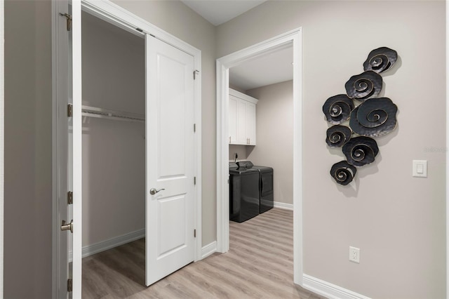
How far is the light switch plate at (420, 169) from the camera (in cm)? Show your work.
Edge pixels: (419, 160), (419, 177)
Actual span ≈ 12.0 cm
Span in pixels = 177 - 160 = 17 px
Focal length ≈ 220 px
Distance from the camera = focal length * actual span / span in pixels = 220 * 12.0 / 17 = 155.3 cm
